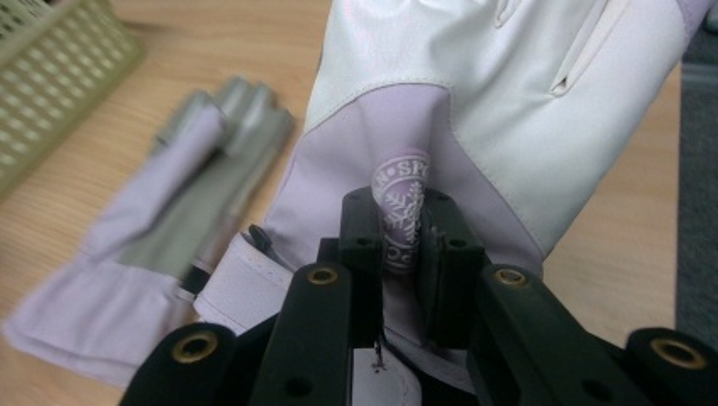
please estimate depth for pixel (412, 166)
The depth is 9.1 cm.
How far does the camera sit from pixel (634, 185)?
Approximately 22.4 cm.
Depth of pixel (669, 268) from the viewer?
19.6 cm.
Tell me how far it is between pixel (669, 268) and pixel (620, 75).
About 15.5 cm, straight-line.
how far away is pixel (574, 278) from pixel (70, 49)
Roughly 47.1 cm in a straight line.
